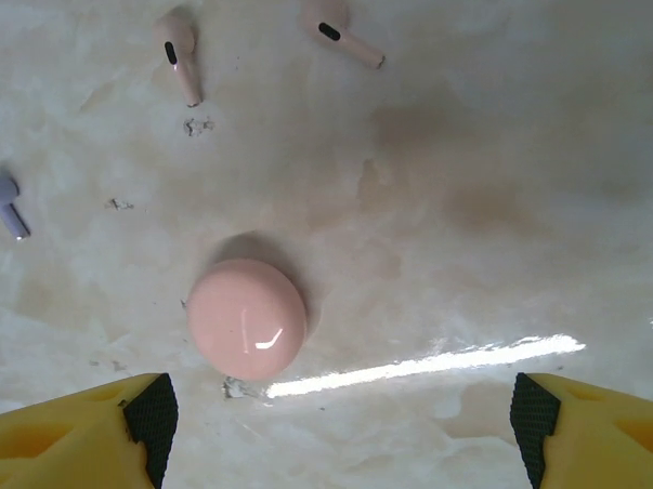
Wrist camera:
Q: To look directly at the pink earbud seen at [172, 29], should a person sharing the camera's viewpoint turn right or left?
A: left
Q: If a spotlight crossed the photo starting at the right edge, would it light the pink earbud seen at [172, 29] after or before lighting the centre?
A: after
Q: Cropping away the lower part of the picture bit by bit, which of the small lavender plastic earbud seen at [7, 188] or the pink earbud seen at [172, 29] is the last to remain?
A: the pink earbud
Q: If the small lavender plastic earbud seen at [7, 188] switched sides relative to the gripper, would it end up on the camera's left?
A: no
